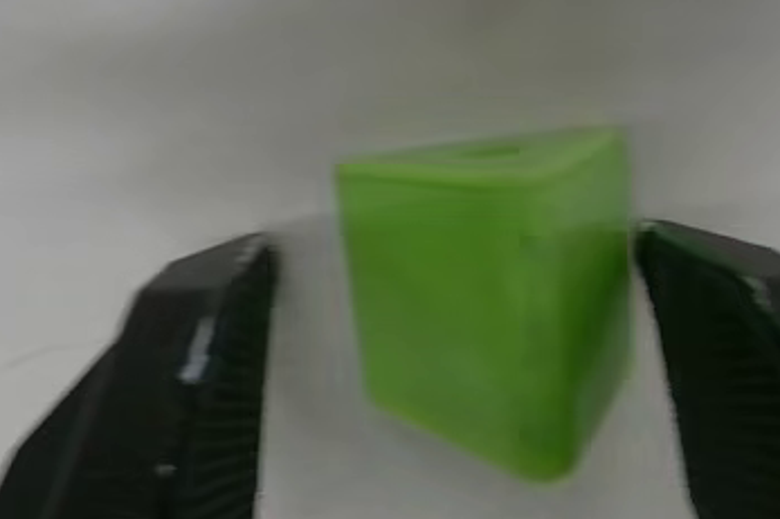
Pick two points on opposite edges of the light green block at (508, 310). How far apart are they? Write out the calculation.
Real span ~ 3.0 cm
Opposite edges: (359, 330), (627, 296)
Span in pixels = sqrt((627 - 359)**2 + (330 - 296)**2) = 270 px
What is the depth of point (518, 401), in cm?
8.8
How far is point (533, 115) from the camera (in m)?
0.094
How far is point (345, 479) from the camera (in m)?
0.096
